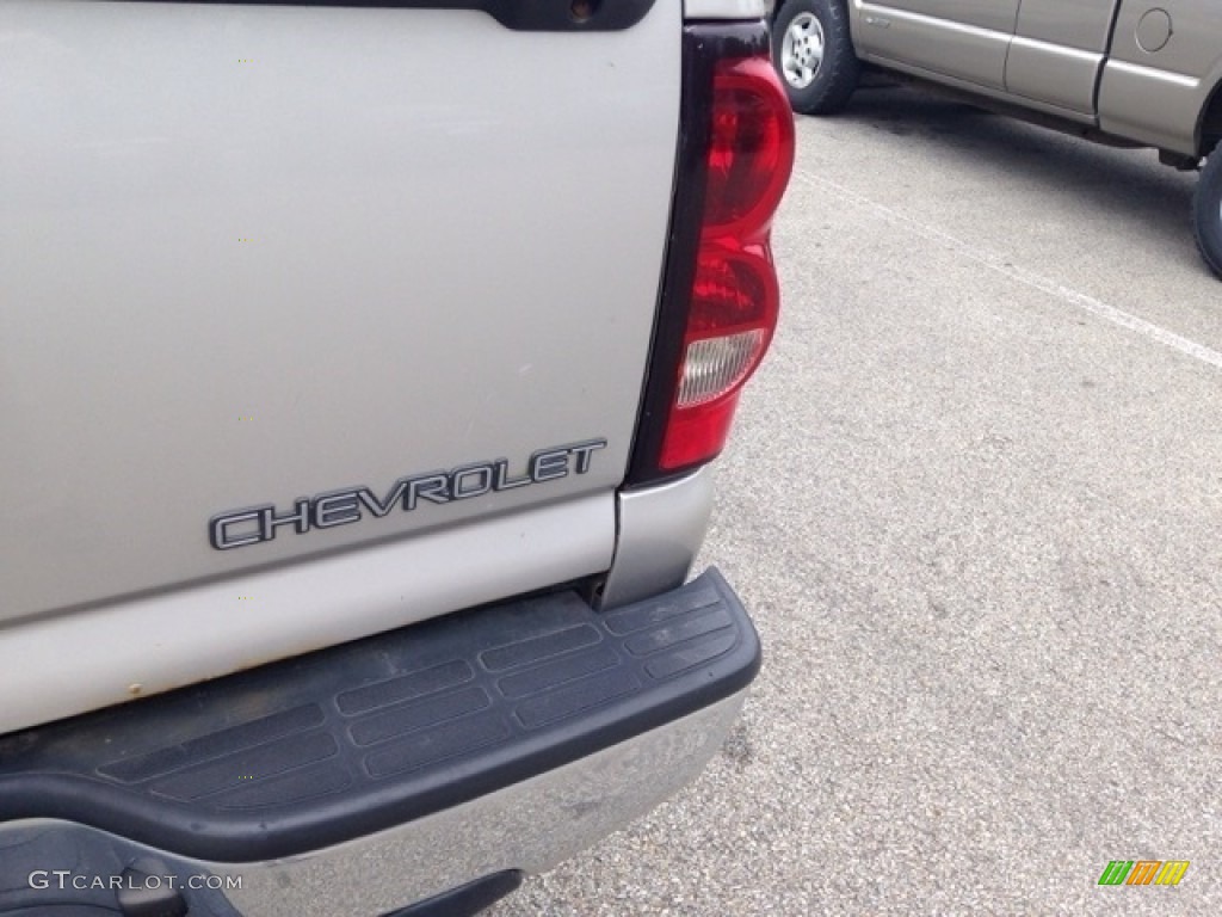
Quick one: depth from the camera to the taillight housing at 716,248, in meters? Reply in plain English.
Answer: From the lens, the taillight housing at 716,248 is about 1.805 meters away.
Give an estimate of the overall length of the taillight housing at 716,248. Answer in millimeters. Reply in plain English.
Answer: End to end, the taillight housing at 716,248 spans about 450 millimeters.
